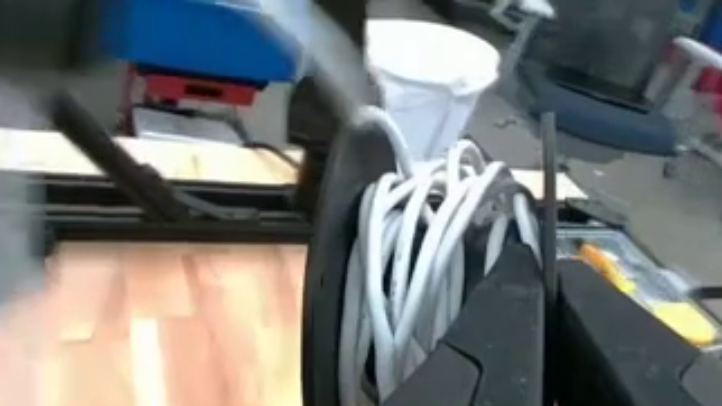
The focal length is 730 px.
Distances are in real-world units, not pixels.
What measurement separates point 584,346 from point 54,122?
21.87 inches

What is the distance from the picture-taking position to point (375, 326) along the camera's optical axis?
0.355 feet

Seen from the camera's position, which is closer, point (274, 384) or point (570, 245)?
point (274, 384)

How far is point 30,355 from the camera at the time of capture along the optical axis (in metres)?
0.511

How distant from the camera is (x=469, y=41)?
1988mm

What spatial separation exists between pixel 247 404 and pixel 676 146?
6.526 ft

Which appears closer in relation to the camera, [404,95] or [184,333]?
[184,333]

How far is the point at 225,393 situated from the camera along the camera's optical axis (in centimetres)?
51.6

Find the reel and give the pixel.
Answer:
(409,281)

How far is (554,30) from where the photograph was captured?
239.1cm

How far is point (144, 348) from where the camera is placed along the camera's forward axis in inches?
21.06

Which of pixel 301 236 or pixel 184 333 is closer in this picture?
pixel 184 333

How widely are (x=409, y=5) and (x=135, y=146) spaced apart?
4.101m

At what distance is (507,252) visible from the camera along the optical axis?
102 millimetres

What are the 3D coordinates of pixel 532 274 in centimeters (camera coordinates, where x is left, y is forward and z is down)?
(-2.3, 9.3, 0.9)

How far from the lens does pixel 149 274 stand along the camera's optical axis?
1.981ft

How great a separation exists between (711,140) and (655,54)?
3.424ft

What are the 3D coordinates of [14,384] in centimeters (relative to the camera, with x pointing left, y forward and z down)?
(20.7, 48.8, 11.0)
